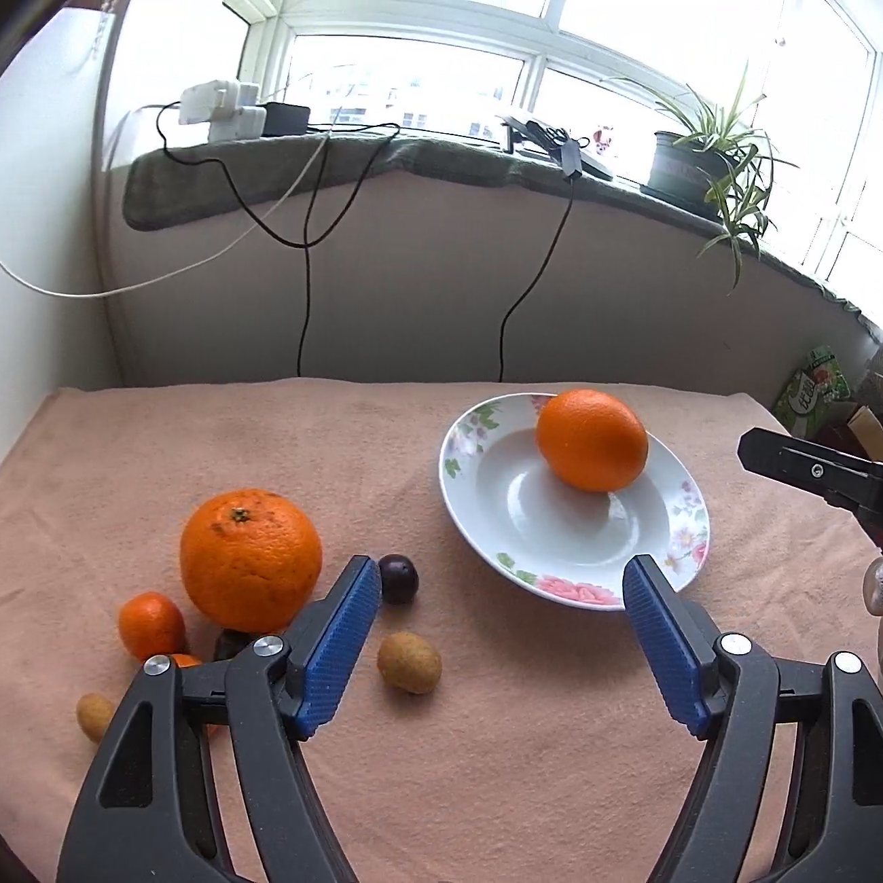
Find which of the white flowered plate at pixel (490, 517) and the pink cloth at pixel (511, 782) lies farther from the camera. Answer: the white flowered plate
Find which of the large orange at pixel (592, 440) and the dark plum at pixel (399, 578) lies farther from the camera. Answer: the large orange
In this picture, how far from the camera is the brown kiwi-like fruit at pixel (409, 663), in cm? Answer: 15.9 centimeters
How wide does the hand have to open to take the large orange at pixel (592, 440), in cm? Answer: 7.4 centimeters
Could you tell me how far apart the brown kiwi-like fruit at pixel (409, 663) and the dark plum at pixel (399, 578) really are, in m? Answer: 0.047 meters
